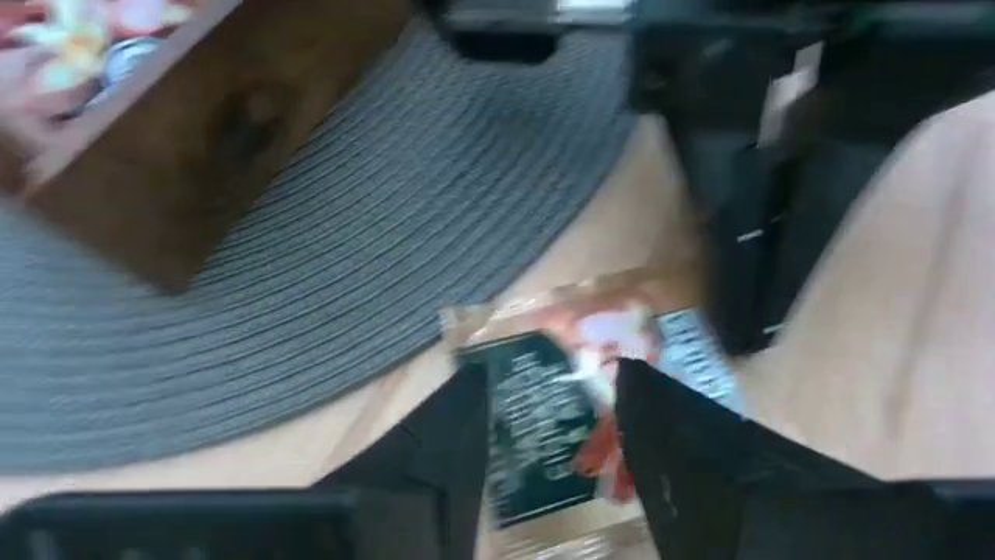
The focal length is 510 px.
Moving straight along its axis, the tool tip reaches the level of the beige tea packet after 2.6 cm.
